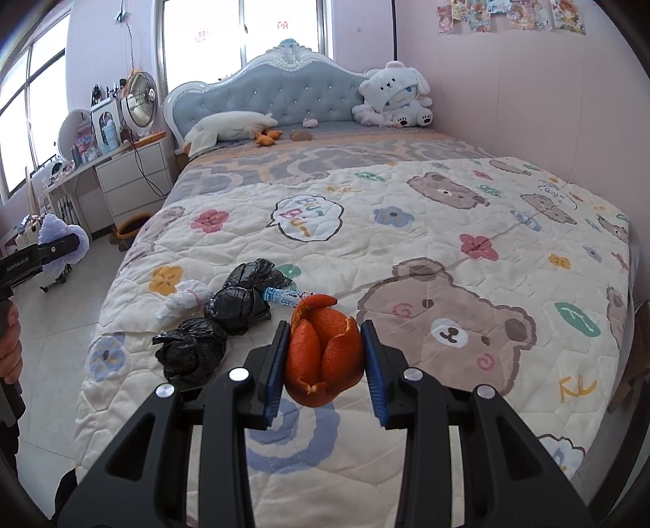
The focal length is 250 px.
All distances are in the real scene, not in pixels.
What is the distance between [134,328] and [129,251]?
0.953 feet

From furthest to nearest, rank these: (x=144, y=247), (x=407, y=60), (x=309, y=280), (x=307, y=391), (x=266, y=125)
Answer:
1. (x=407, y=60)
2. (x=266, y=125)
3. (x=144, y=247)
4. (x=309, y=280)
5. (x=307, y=391)

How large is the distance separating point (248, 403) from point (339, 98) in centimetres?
220.7

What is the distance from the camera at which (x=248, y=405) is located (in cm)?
6.8

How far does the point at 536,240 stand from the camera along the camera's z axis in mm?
413

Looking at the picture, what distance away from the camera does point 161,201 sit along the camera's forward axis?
1.47 metres

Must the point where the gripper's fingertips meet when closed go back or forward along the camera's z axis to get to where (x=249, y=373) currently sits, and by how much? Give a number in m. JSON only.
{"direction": "back", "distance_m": 0.051}

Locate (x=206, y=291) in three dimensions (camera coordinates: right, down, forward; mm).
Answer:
(-151, 35, 288)

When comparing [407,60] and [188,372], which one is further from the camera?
[407,60]

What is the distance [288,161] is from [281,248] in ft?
2.08

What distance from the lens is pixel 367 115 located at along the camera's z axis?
1746 millimetres

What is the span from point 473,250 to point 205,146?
1.55 m

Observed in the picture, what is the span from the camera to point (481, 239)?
41.5cm

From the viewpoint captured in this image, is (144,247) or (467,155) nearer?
(144,247)

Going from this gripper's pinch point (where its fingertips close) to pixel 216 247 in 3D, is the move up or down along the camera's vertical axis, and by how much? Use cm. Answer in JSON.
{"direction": "up", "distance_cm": 6.4}

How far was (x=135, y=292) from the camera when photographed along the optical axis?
304 millimetres

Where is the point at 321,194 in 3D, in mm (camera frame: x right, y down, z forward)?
(-11, -164, 575)

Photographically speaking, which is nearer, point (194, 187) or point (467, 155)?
point (194, 187)

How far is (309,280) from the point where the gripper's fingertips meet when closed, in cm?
21.3

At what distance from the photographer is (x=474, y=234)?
0.43m

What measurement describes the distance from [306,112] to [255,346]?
6.496 ft

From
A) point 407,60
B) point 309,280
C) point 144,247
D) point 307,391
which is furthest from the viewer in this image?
point 407,60

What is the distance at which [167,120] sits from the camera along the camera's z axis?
54.59 inches

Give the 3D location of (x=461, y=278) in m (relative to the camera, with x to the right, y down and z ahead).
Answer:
(0.199, 0.021, 0.331)

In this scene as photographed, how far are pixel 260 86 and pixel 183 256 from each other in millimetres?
1772

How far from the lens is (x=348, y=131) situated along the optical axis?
1507 mm

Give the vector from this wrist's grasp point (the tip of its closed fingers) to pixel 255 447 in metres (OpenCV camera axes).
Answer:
(-0.061, 0.119, 0.034)
